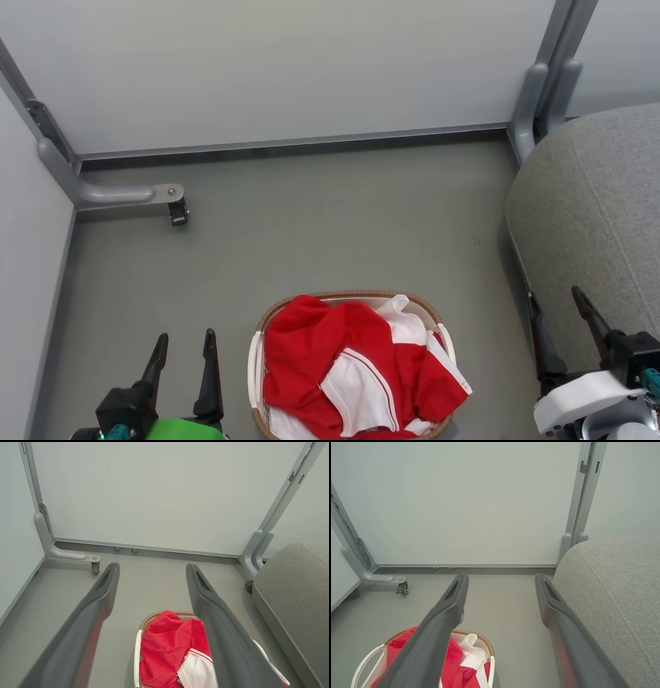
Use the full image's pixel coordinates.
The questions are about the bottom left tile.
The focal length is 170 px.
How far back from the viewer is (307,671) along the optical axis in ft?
1.56

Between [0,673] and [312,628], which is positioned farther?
[312,628]

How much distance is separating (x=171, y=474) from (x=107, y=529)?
1.126 feet

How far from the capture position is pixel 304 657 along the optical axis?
0.48 meters

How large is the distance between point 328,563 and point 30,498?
892 millimetres

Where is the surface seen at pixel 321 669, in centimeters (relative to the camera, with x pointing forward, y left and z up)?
(43.6, -39.2, -26.4)

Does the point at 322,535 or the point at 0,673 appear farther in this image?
the point at 322,535

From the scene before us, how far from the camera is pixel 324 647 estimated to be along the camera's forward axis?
0.44 m

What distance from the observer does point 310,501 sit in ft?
2.50

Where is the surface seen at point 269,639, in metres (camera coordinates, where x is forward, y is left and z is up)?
(0.644, -0.381, -0.271)

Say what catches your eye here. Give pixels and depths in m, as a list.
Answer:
- clothing [168,643]: 0.409 m

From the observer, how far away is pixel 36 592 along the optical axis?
1.869ft

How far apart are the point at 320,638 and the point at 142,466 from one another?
729 mm

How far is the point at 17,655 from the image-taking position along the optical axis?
417 millimetres

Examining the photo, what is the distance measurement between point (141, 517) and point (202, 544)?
333 mm

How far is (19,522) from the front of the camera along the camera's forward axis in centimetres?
43.0

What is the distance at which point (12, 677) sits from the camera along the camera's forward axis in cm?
38.1

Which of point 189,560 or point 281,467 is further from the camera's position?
point 189,560
